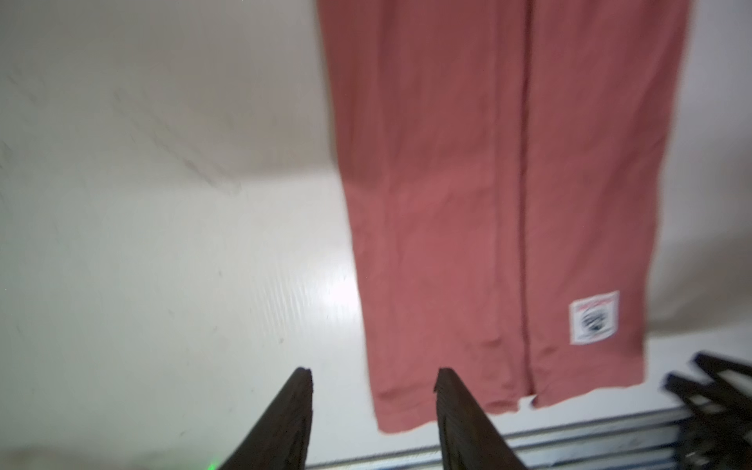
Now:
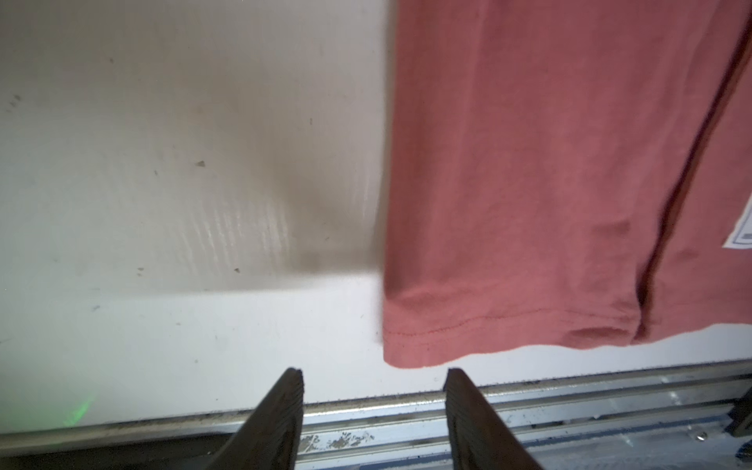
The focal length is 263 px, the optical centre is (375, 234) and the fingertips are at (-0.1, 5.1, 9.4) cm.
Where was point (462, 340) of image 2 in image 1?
[420, 414]
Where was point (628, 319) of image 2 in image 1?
[514, 395]
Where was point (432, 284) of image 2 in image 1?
[397, 383]
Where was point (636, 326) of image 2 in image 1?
[526, 397]
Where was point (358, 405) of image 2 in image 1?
[370, 460]
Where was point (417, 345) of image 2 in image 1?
[394, 419]
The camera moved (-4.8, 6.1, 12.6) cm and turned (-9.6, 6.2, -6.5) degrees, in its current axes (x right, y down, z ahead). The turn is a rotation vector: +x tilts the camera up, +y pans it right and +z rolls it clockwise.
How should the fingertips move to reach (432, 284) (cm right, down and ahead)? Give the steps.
In image 1: (397, 383)
Lens distortion: small
Corrected for the turn = (397, 383) rotated by (9.6, -6.2, 6.5) degrees = (355, 329)
Parallax in x = 355 - 432 = -77 px
Pixels from centre = 355 - 375 = -20 px
Depth = (focal length · move right - pixels from centre · move ahead) / parallax = (263 · (-4.8) - (-20) · 12.6) / (-77) = (-1262.4 - (-252)) / (-77) = -1010.4 / (-77) = 13.1 cm
Right of the camera ≈ 2.9 cm
Down from the camera ≈ 2.3 cm
From the fingertips = (right, down, depth) - fingertips = (2.9, 2.3, 13.1) - (-0.1, 5.1, 9.4) = (3.0, -2.8, 3.7) cm
Would closing now pinch that exact spot? no
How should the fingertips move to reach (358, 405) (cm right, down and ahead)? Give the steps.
In image 1: (370, 460)
Lens distortion: small
Corrected for the turn = (370, 460) rotated by (9.6, -6.2, 6.5) degrees = (323, 391)
Parallax in x = 323 - 358 = -35 px
Pixels from centre = 323 - 375 = -52 px
Depth = (focal length · move right - pixels from centre · move ahead) / parallax = (263 · (-4.8) - (-52) · 12.6) / (-35) = (-1262.4 - (-655.2)) / (-35) = -607.2 / (-35) = 17.3 cm
Right of the camera ≈ -1.1 cm
Down from the camera ≈ 10.5 cm
From the fingertips = (right, down, depth) - fingertips = (-1.1, 10.5, 17.3) - (-0.1, 5.1, 9.4) = (-1.0, 5.4, 7.9) cm
Would closing now pinch that exact spot? no
